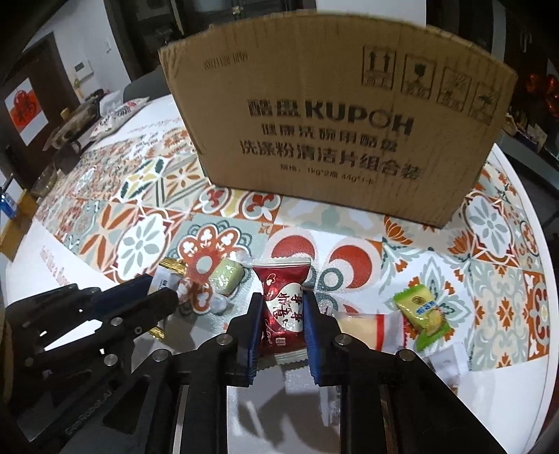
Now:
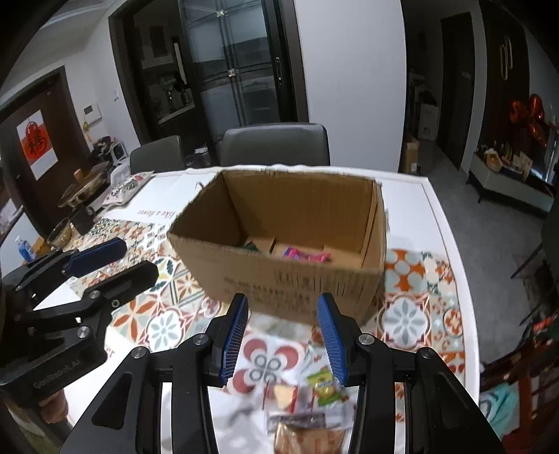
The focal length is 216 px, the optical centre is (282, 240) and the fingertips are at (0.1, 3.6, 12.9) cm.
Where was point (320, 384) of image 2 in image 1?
[419, 308]
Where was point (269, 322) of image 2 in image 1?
[313, 211]
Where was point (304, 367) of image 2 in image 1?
[384, 281]
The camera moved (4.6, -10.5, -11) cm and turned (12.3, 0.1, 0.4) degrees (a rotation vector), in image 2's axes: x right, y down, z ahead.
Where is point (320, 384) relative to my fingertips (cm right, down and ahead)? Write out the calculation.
In image 1: (419, 308)
Lens distortion: too large to triangulate
Estimated depth: about 21.6 cm
Right of the camera: about 4.6 cm
Down from the camera: about 17.4 cm
Offset = (right, down, depth) - fingertips = (4.6, 17.4, 21.6) - (0.1, 3.6, 12.9) = (4.5, 13.8, 8.7) cm
Would the fingertips close on that exact spot? no
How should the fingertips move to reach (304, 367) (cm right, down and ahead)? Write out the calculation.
In image 1: (384, 281)
Lens distortion: large, but it mostly cancels out here
Corrected for the turn = (384, 281) rotated by (-12.3, -0.1, -0.4) degrees = (391, 331)
Disparity in x = 391 - 304 = 87 px
Pixels from centre = 391 - 282 = 109 px
Depth = (focal length * move right - pixels from centre * move ahead) / disparity = (216 * 4.6 - 109 * (-11)) / 87 = (993.6 - (-1199)) / 87 = 2192.6 / 87 = 25.2 cm
Right of the camera: about 3.0 cm
Down from the camera: about 16.9 cm
Offset = (right, down, depth) - fingertips = (3.0, 16.9, 25.2) - (0.1, 3.6, 12.9) = (2.9, 13.3, 12.3) cm
Would the fingertips close on that exact spot? no
